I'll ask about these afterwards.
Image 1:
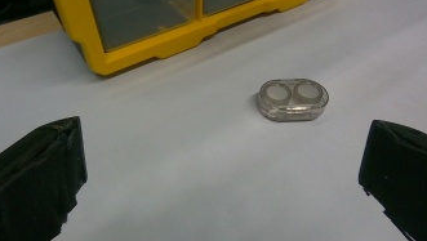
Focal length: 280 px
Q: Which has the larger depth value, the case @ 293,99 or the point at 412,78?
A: The point at 412,78 is the farther one.
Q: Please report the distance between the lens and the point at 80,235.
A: Depth: 190 mm.
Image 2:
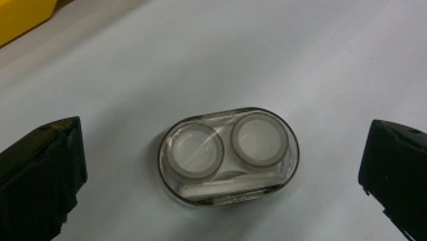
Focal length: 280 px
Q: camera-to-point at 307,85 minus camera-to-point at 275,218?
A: The point at 307,85 is 28 mm farther back.
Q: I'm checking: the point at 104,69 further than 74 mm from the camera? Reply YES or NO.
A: YES
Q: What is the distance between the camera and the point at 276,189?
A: Estimated at 126 mm.
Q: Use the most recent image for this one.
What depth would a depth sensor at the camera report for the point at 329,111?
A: About 159 mm from the camera.
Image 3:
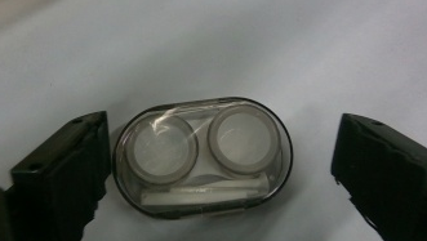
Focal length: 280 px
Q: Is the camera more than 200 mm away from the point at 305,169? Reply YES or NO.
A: NO
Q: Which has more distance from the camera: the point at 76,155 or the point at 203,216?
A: That's the point at 203,216.
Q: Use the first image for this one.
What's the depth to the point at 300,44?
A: Roughly 351 mm from the viewpoint.
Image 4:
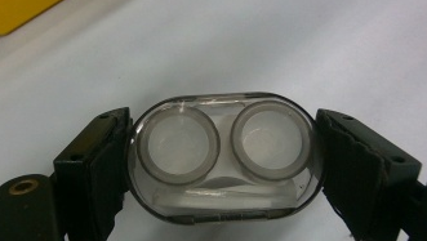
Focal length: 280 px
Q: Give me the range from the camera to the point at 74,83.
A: Around 148 mm.
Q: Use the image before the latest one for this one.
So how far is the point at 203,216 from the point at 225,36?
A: I'd say 83 mm.
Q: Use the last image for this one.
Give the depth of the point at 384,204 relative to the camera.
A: That's 69 mm.
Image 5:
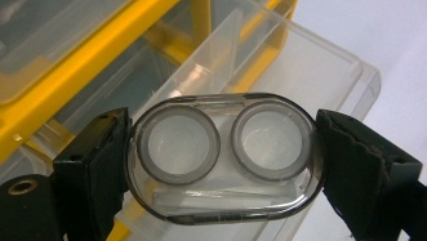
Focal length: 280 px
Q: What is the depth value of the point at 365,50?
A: 381 mm.
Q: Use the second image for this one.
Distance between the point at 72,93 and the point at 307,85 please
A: My estimate is 131 mm.
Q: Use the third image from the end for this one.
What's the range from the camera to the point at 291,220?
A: It's 113 mm away.
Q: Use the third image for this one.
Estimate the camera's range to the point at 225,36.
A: The camera is 135 mm from the point at 225,36.
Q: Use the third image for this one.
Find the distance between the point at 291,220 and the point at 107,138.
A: About 77 mm apart.
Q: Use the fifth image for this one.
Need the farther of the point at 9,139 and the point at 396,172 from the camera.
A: The point at 9,139 is further.
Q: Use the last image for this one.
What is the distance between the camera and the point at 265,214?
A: Roughly 75 mm from the viewpoint.
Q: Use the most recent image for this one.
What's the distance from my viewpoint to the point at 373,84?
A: Roughly 122 mm.
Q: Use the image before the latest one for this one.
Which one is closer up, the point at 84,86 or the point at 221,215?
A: It's the point at 221,215.
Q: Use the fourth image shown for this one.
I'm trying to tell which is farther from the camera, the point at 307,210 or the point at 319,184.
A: The farther one is the point at 307,210.
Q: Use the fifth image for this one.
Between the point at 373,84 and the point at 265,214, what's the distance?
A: Approximately 82 mm.
